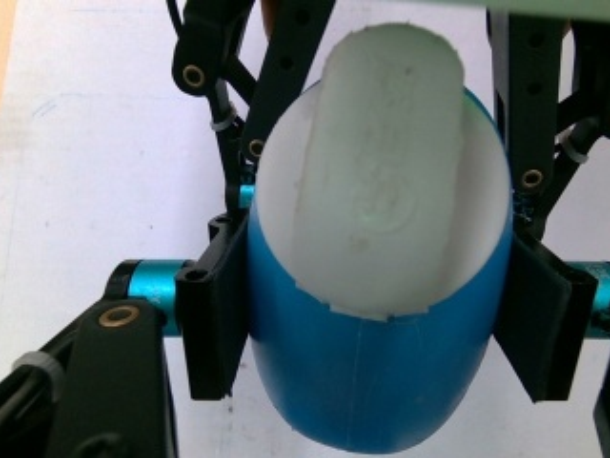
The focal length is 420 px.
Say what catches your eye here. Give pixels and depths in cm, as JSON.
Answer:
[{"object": "white cap", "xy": [384, 180], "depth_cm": 6.5}, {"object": "bottle", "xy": [374, 380], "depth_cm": 8.0}]

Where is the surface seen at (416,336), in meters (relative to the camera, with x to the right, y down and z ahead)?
(0.020, 0.020, 0.074)

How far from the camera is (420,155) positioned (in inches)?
2.55

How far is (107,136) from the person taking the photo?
332 millimetres

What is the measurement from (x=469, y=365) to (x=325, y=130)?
0.06 m

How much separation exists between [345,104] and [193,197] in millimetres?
268

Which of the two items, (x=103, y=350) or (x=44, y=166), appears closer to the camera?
(x=103, y=350)

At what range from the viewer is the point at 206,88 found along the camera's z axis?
0.13 m

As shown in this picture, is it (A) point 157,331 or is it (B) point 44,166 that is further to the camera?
(B) point 44,166

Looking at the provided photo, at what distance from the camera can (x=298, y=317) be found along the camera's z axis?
78 millimetres

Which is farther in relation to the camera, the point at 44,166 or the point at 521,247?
the point at 44,166

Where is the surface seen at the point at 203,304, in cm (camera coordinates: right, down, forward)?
(-1.8, 1.4, 7.7)

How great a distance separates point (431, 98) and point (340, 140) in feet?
0.05

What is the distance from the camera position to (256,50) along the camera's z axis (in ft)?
1.07

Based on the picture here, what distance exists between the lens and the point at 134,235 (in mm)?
322

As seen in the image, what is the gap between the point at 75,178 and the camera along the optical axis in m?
0.33

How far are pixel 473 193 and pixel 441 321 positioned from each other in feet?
0.08

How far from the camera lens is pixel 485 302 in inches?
3.08
